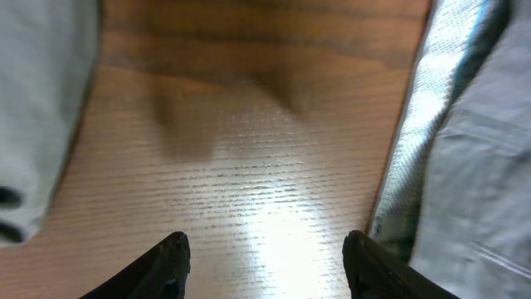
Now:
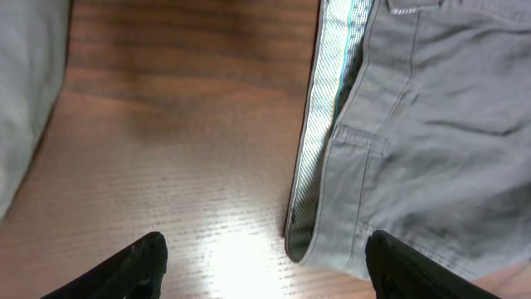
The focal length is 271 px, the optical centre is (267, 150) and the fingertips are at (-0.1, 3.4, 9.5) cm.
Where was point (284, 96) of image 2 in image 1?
[383, 69]
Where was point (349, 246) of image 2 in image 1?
[456, 273]
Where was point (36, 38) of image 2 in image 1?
out of view
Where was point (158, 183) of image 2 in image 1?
[215, 181]
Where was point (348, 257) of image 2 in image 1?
[454, 288]
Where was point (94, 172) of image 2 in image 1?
[141, 165]
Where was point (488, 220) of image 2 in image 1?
out of view
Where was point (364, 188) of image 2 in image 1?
[483, 197]
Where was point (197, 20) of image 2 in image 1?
out of view
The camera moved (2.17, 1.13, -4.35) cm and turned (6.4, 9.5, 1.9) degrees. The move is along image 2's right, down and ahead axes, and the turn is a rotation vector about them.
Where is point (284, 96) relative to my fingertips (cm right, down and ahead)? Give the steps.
Match in image 1: (383, 69)
Lens distortion: small
Without the rotation = (383, 69) rotated by (-6.4, -9.5, -1.9) degrees = (329, 102)
Shift in x = 329 − 284 = 45 px
Pixels from centre = 329 − 267 = 62 px
Depth = (focal length × move right − pixels from centre × move ahead) ÷ shift = (271 × 2.17 − 62 × (-4.35)) ÷ 45 = (588.07 − (-269.7)) ÷ 45 = 857.77 ÷ 45 = 19.1 cm
Right of the camera = (x − centre x) × depth ÷ focal length = (284 − 267) × 19.1 ÷ 271 = 1.2 cm
Down from the camera = (y − centre y) × depth ÷ focal length = (96 − 150) × 19.1 ÷ 271 = -3.8 cm
From the fingertips = (right, down, depth) − fingertips = (1.2, -3.8, 19.1) − (-0.1, 3.4, 9.5) = (1.3, -7.2, 9.6) cm
Between the fingers? no
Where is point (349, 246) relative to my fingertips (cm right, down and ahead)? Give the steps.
Match in image 1: (456, 273)
Lens distortion: small
Without the rotation = (456, 273) rotated by (-6.4, -9.5, -1.9) degrees = (408, 292)
Shift in x = 408 − 349 = 59 px
Pixels from centre = 408 − 267 = 141 px
Depth = (focal length × move right − pixels from centre × move ahead) ÷ shift = (271 × 2.17 − 141 × (-4.35)) ÷ 59 = (588.07 − (-613.35)) ÷ 59 = 1201.42 ÷ 59 = 20.4 cm
Right of the camera = (x − centre x) × depth ÷ focal length = (349 − 267) × 20.4 ÷ 271 = 6.2 cm
Down from the camera = (y − centre y) × depth ÷ focal length = (246 − 150) × 20.4 ÷ 271 = 7.2 cm
From the fingertips = (right, down, depth) − fingertips = (6.2, 7.2, 20.4) − (-0.1, 3.4, 9.5) = (6.3, 3.8, 10.9) cm
Between the fingers? no
